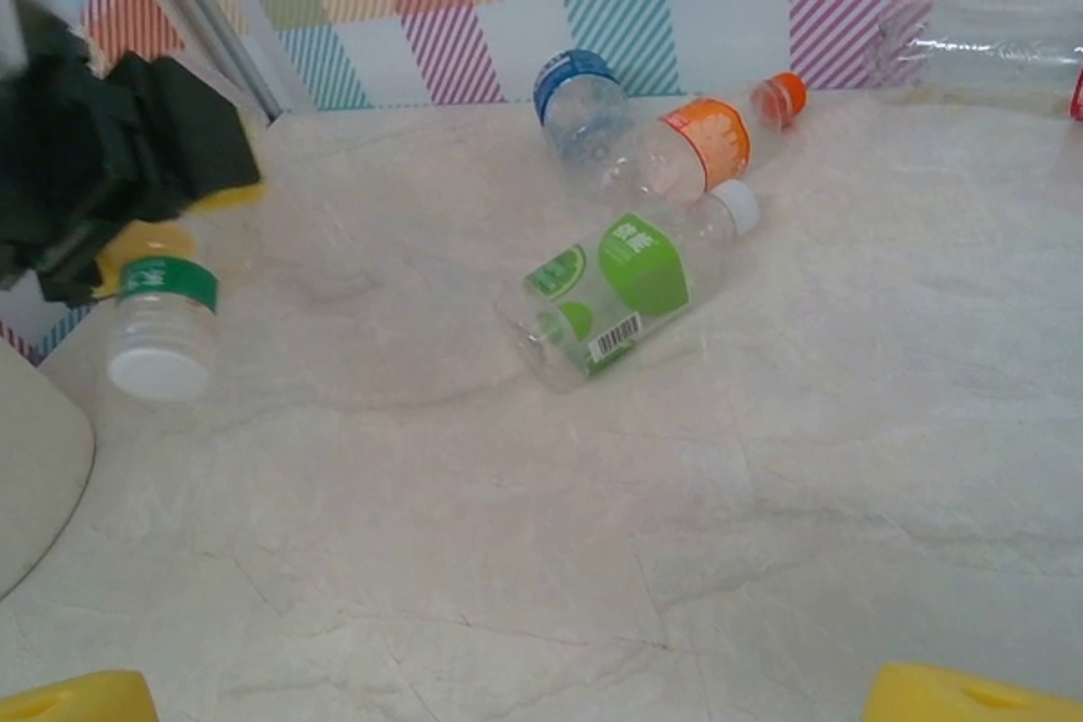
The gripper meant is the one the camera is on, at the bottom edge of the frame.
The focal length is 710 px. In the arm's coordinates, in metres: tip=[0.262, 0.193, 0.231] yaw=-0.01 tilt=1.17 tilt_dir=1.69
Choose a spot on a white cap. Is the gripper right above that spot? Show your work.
White cap: at (161, 368)
Going straight down, the gripper lands: below the image
Offset right in the image: about -0.158 m
Offset up in the image: about 0.166 m
Image right, in the arm's axes = (cos(yaw), sin(yaw)) = (cos(-0.01), sin(-0.01)) = (1.000, -0.010)
Image up, in the arm's axes = (-sin(yaw), cos(yaw)) = (0.010, 1.000)
Move = offset right * image right + offset up * image up = -0.158 * (1.000, -0.010) + 0.166 * (0.010, 1.000) = (-0.156, 0.168) m
Target = tip + move = (0.262, 0.193) + (-0.156, 0.168) = (0.106, 0.361) m
Distance to move = sqrt((-0.156)^2 + 0.168^2) = 0.229 m
Lined up (within 0.02 m)? 0.229 >= 0.02, so no
